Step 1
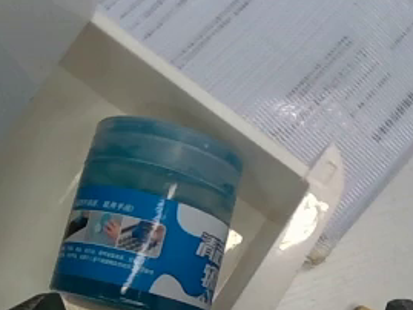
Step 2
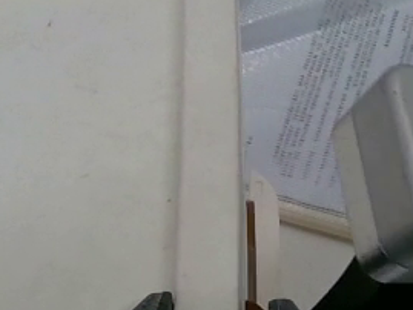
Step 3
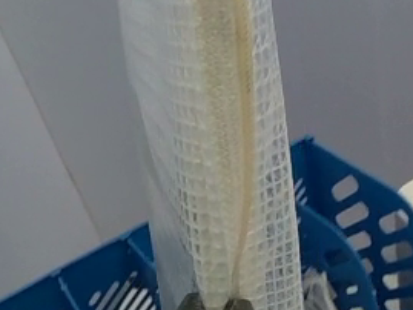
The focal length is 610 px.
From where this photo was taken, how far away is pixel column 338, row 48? It's roughly 0.584 m from the lens.
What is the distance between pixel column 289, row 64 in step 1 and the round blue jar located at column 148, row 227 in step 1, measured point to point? roughly 0.221 m
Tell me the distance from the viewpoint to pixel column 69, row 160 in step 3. That's 0.752 m.
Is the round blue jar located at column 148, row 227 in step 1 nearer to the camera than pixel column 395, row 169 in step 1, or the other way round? the round blue jar located at column 148, row 227 in step 1
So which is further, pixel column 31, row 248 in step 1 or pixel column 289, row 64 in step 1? Pixel column 289, row 64 in step 1, it's more distant.
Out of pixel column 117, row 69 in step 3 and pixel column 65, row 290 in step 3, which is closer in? Going with pixel column 65, row 290 in step 3.
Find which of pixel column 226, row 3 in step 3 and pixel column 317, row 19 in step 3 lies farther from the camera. Farther: pixel column 317, row 19 in step 3
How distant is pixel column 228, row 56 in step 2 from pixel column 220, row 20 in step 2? That's roughly 0.013 m.
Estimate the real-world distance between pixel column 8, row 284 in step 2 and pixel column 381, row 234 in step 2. It's about 0.087 m.
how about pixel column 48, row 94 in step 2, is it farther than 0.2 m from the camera No
